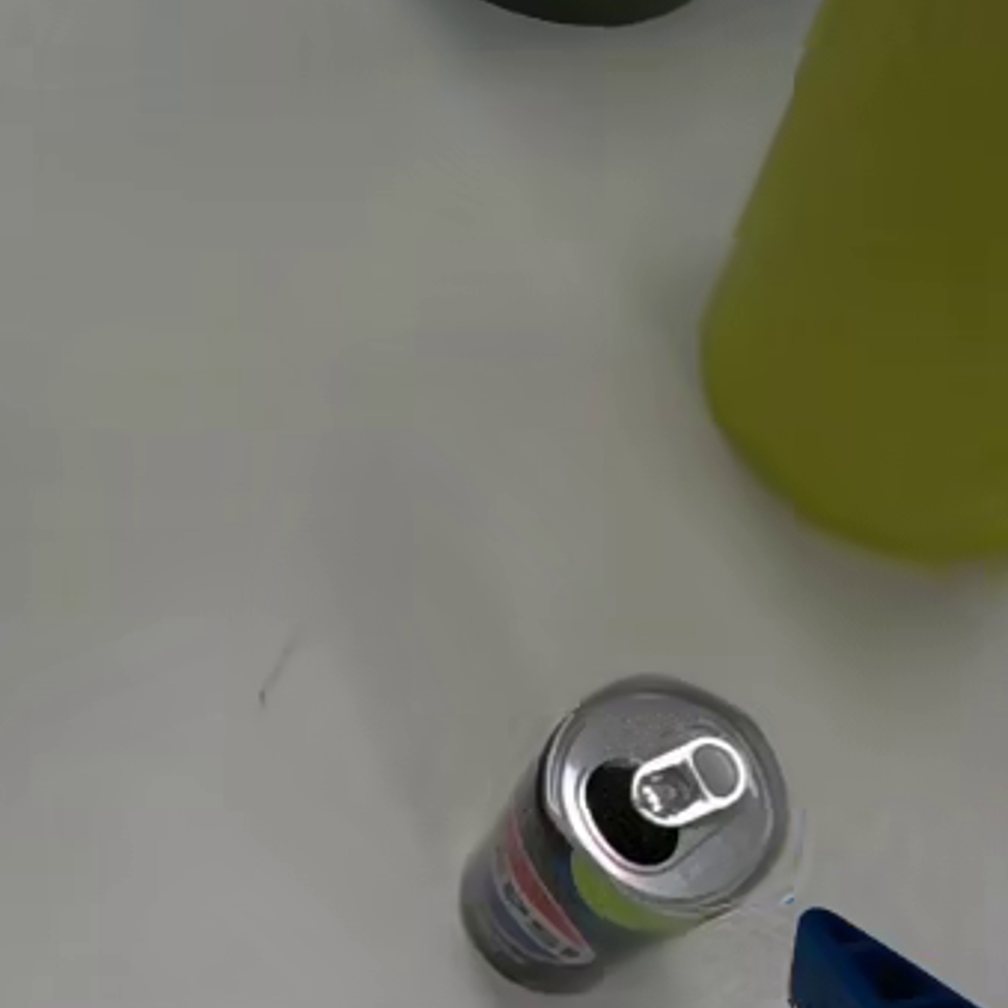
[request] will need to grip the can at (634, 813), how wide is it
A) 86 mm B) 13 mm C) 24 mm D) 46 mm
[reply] D)
